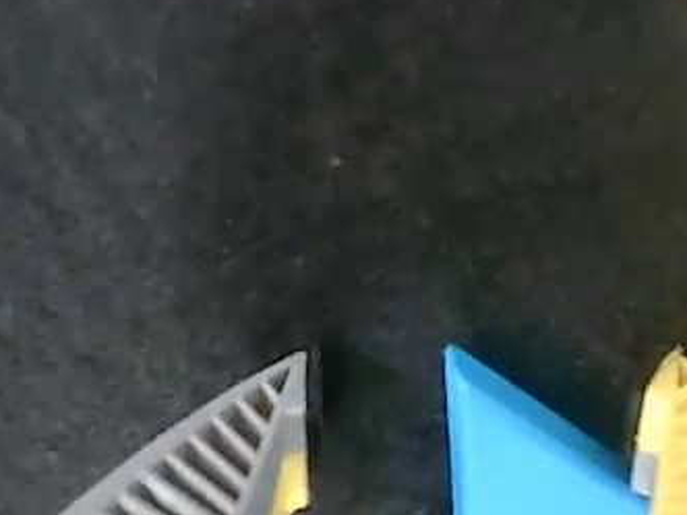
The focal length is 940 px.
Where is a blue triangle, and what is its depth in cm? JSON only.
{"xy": [547, 505], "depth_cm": 11.0}
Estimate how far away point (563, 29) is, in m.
0.097
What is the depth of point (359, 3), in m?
0.097
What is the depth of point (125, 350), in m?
0.116
